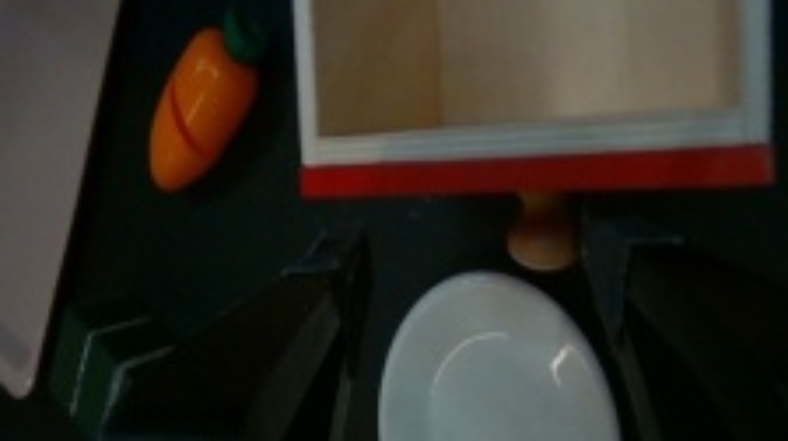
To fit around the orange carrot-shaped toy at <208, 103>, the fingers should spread 4 centimeters.
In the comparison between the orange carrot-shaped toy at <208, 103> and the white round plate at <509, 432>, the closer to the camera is the white round plate.
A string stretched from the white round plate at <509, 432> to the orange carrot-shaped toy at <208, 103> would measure 16 centimeters.
